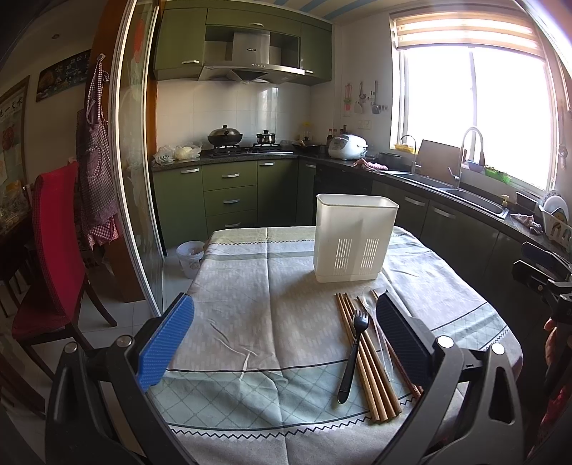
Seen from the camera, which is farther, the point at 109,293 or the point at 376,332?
the point at 109,293

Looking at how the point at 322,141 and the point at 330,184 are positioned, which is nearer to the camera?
the point at 330,184

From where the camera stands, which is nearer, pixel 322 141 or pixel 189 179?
pixel 189 179

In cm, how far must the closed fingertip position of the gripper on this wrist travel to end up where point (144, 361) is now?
8.9

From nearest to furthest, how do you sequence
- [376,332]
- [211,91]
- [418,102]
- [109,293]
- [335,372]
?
[335,372]
[376,332]
[109,293]
[418,102]
[211,91]

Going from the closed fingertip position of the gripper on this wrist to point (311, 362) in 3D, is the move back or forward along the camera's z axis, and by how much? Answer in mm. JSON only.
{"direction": "forward", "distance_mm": 124}

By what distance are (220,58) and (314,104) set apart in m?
1.198

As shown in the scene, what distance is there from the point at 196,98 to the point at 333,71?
144.6 cm

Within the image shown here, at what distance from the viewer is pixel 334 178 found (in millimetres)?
1542

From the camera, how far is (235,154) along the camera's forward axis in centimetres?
178.0

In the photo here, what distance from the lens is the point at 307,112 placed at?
234.4cm

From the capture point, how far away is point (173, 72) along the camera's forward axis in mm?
1334

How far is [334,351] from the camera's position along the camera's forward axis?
10.65 inches

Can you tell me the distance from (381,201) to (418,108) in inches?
65.19

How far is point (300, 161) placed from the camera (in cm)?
190.4

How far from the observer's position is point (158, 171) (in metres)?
1.430

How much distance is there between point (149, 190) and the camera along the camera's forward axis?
1378 mm

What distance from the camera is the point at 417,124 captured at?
141.9cm

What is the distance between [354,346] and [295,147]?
212.2cm

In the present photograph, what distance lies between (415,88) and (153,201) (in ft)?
7.768

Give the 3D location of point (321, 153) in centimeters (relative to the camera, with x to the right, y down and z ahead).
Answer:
(34.8, -76.2, 196.2)

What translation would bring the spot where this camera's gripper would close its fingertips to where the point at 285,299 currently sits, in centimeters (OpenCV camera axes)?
(0.2, 7.8, 23.8)

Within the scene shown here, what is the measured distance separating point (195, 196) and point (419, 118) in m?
1.968

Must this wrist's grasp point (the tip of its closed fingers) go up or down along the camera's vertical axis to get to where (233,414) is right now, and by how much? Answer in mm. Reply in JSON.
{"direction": "down", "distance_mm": 166}

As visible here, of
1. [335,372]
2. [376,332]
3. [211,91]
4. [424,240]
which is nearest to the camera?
[335,372]

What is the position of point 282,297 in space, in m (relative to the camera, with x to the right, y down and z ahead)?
(-0.004, 0.110, 0.375)

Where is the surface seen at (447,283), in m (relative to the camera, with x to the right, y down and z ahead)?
(0.370, 0.112, 0.390)
